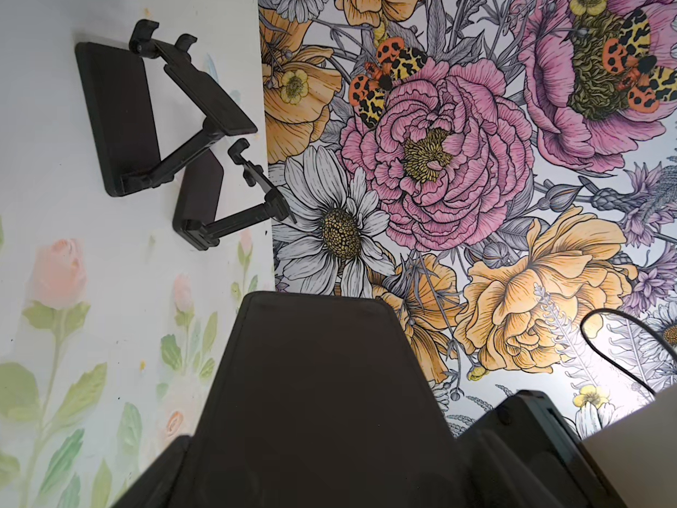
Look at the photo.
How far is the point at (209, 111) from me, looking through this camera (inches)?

11.4

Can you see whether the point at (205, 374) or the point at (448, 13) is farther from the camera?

point at (448, 13)

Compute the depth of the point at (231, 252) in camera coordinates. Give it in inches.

21.5

